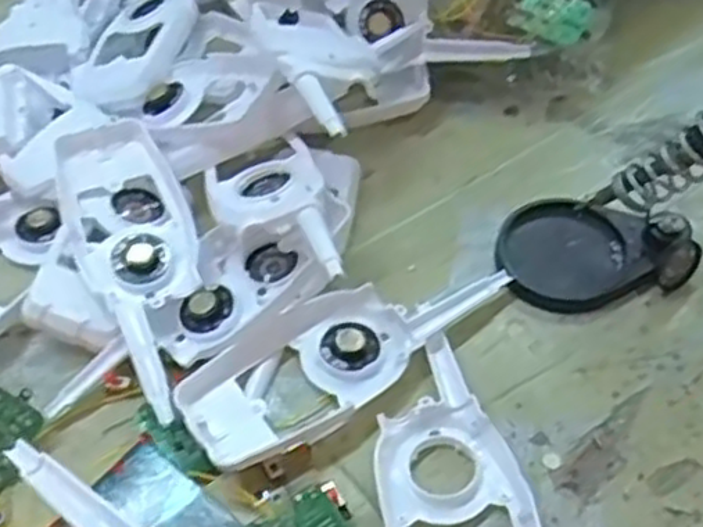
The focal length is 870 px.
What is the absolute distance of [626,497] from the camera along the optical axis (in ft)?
1.21

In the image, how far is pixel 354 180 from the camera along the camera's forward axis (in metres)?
0.47

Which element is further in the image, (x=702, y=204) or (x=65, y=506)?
(x=702, y=204)

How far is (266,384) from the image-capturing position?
411 millimetres

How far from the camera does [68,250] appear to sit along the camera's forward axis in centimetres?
43.0

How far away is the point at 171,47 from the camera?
52.5 cm

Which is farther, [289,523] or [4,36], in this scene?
[4,36]

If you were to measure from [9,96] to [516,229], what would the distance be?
0.952 feet

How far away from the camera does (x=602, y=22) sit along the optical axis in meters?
0.52

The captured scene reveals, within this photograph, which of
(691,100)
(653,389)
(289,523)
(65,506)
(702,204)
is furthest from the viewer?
(691,100)

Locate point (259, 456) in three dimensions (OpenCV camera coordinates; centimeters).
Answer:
(-4.0, 8.4, 38.0)

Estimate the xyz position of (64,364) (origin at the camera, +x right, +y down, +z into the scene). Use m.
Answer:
(-0.141, 0.049, 0.427)

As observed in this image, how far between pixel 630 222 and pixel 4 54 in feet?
1.25

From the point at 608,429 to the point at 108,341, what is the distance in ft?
0.76

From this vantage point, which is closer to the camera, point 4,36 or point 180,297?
point 180,297

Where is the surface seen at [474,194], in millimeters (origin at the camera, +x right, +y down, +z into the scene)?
(68, -38, 481)

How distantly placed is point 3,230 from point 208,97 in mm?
136

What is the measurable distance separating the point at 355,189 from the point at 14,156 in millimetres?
188

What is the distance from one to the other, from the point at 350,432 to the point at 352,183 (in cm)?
14.2

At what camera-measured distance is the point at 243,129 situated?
0.46 m

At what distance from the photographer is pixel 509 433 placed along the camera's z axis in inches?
15.42

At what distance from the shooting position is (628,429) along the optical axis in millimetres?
389

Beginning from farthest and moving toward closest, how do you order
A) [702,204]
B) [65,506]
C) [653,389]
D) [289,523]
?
[702,204] → [653,389] → [289,523] → [65,506]
